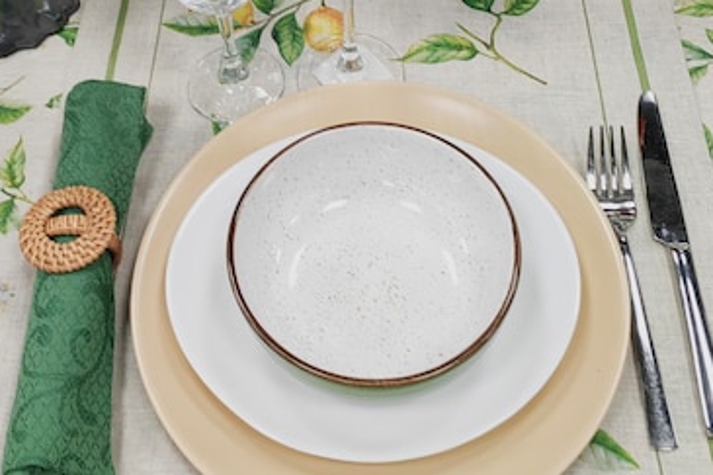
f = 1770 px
How far from the camera would you say the white dinner plate @ (354, 407) is? Reply in plain English.
Answer:
The range from the camera to the white dinner plate @ (354, 407) is 114.1 centimeters.
what is distance of the place setting @ (350, 270) to the camera
Reply in plain English.
Answer:
The depth of the place setting @ (350, 270) is 119.7 centimeters.
How far is the spot at pixel (358, 174) from where the picture was taken? Reply in plain English.
Answer:
The spot at pixel (358, 174) sits 123.6 centimeters from the camera.
Camera distance of the green folded napkin @ (77, 315)? Reply in plain English.
Answer:
The camera is separated from the green folded napkin @ (77, 315) by 117.9 centimeters.
